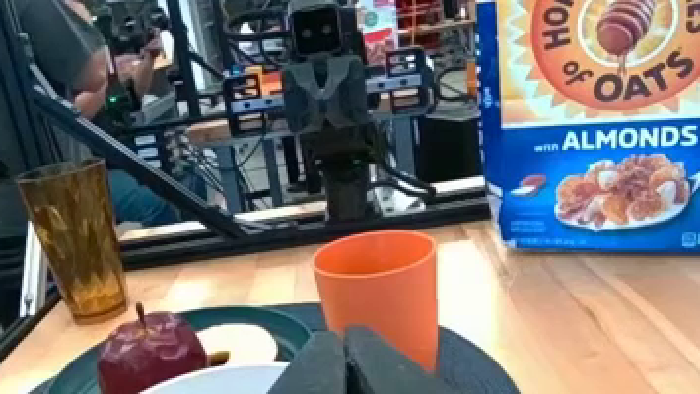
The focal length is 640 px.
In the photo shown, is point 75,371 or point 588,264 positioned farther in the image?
point 588,264

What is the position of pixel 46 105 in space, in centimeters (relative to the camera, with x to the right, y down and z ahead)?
(-35.5, -10.8, 72.1)

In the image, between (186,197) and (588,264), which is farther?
(186,197)

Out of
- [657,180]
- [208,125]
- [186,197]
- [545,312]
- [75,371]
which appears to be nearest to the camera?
[75,371]

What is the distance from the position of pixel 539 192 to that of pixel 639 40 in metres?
0.149

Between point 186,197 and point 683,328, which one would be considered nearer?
point 683,328

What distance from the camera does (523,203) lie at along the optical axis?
637mm

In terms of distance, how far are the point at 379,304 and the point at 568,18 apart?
341 millimetres

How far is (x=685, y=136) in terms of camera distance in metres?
0.576

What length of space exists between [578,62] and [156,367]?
1.439 ft

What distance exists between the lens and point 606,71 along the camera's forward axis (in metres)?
0.585

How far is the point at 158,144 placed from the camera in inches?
87.08

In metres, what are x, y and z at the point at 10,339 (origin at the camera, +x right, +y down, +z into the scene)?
(-0.346, 0.145, 0.606)

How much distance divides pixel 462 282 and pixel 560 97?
185mm

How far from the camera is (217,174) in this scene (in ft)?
7.712

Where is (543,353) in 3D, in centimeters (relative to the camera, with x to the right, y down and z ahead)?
(13.7, 11.3, 47.1)

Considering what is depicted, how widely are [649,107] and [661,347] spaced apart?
21.8cm

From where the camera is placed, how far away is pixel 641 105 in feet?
1.912

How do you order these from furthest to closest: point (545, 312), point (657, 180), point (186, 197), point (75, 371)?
point (186, 197) > point (657, 180) > point (545, 312) > point (75, 371)

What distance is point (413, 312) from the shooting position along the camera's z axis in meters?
0.374

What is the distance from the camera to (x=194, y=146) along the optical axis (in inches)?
82.92

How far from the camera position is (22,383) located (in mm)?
521

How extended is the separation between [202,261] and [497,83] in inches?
15.48
